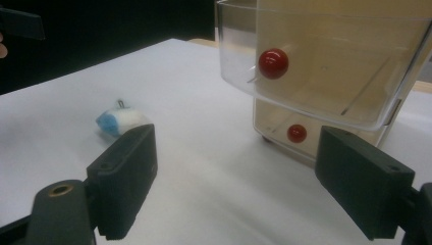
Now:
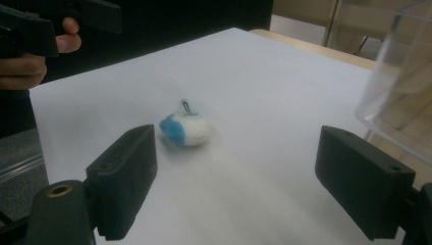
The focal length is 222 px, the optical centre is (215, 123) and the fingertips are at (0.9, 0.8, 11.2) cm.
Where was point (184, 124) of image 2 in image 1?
[117, 115]
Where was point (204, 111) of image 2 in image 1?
[138, 106]
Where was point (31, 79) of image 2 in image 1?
out of view
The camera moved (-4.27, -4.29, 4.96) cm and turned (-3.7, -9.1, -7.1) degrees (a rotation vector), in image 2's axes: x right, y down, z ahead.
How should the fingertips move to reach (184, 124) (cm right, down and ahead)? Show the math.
Match in image 1: (117, 115)
Lens distortion: small
Without the rotation = (117, 115) rotated by (3.7, 9.1, 7.1) degrees = (159, 92)
Shift in y = 92 - 124 = -32 px
Pixels from centre = 92 - 123 = -31 px
Depth = (focal length × move down - pixels from centre × move ahead) / shift = (222 × (-4.29) - (-31) × 4.96) / (-32) = (-952.38 - (-153.76)) / (-32) = -798.62 / (-32) = 25.0 cm
Right of the camera = (x - centre x) × depth / focal length = (184 - 215) × 25.0 / 222 = -3.5 cm
Down from the camera = (y - centre y) × depth / focal length = (124 - 123) × 25.0 / 222 = 0.1 cm
From the fingertips = (right, down, depth) - fingertips = (-3.5, 0.1, 25.0) - (0.9, 0.8, 11.2) = (-4.4, -0.7, 13.8) cm
Would closing now pinch that exact spot? no
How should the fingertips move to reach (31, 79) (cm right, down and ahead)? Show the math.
Match in image 1: out of view, so can't triangulate
Estimated depth ≈ 22.7 cm
Right of the camera ≈ -19.0 cm
Down from the camera ≈ -4.6 cm
From the fingertips = (right, down, depth) - fingertips = (-19.0, -4.6, 22.7) - (0.9, 0.8, 11.2) = (-19.9, -5.4, 11.5) cm
Would closing now pinch that exact spot? no
